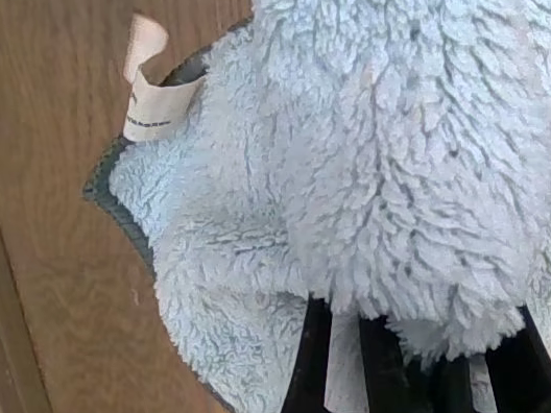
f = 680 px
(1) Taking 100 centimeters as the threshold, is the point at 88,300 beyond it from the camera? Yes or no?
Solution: no
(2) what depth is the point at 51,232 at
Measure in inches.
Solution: I'd say 19.8 inches.
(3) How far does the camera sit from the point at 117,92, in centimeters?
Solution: About 46.2 centimeters from the camera.
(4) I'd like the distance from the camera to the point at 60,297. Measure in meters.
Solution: 0.524 meters.
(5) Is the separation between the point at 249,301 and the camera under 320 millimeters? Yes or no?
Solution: yes
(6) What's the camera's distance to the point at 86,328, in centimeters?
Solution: That's 53.3 centimeters.
